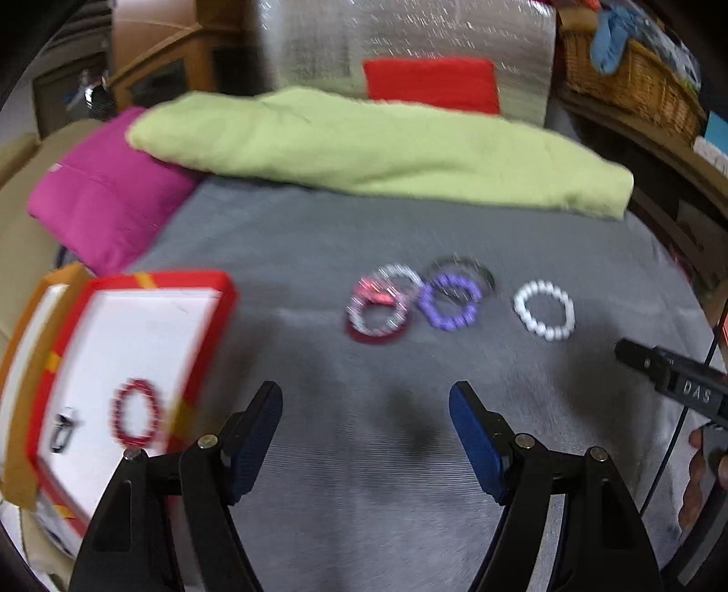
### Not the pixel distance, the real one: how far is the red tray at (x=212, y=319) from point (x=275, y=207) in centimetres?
~21.5cm.

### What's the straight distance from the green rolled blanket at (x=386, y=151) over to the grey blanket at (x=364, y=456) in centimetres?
~34.2cm.

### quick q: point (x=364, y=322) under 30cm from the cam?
Yes.

